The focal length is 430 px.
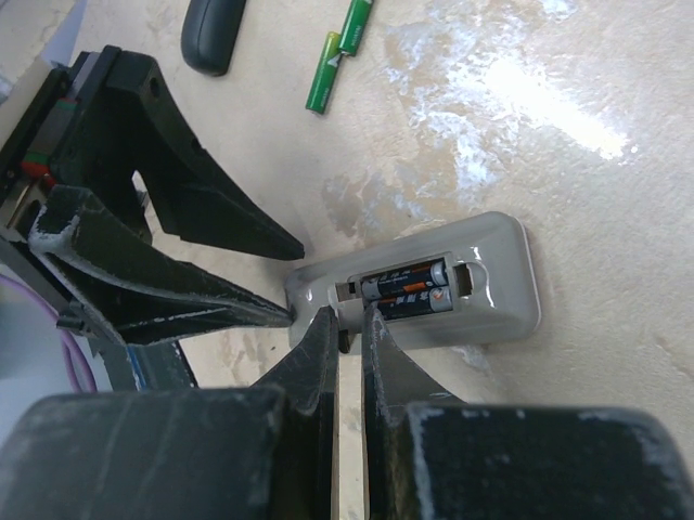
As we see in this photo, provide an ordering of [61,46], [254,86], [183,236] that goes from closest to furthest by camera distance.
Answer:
1. [183,236]
2. [254,86]
3. [61,46]

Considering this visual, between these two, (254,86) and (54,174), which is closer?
(54,174)

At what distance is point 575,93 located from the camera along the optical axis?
0.16 m

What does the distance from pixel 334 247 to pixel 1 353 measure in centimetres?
70.1

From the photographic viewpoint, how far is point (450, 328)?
168mm

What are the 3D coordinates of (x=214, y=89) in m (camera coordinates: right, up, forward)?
(-0.108, 0.135, 0.322)

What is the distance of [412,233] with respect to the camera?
0.20 metres

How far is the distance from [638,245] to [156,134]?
182 mm

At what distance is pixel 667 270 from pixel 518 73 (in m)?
0.10

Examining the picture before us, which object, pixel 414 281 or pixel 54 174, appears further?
pixel 414 281

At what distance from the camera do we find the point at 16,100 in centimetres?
13.1

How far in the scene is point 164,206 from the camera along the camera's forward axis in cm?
20.7

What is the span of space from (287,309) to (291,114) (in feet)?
0.40

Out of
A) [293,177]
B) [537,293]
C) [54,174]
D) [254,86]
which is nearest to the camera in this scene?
[54,174]

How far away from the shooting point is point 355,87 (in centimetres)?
23.1

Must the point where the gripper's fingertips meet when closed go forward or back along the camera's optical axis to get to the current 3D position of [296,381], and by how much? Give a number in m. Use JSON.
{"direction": "back", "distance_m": 0.066}

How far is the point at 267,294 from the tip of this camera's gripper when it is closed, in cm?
13.2

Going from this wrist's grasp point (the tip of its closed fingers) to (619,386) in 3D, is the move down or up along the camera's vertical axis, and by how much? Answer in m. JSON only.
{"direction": "down", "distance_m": 0.024}

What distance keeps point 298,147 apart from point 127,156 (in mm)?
104

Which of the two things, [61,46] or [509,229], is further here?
[61,46]

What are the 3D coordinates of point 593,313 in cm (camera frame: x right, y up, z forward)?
(8.6, -1.7, 15.2)

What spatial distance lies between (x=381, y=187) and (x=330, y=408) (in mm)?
160

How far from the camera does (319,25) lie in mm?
251

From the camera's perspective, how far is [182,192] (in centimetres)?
19.6

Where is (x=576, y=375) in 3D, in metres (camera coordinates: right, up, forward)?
(0.081, -0.040, 0.155)

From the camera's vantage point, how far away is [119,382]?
0.39 m

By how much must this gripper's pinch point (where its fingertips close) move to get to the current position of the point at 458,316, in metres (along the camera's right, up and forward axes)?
(0.041, -0.001, 0.015)
